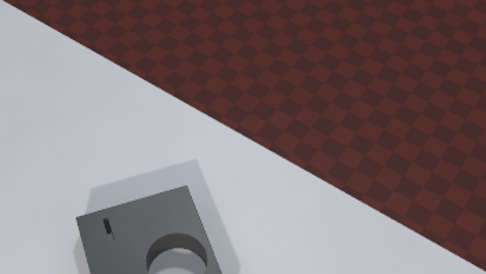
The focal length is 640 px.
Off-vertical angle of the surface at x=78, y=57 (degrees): 90
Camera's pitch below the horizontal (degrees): 52
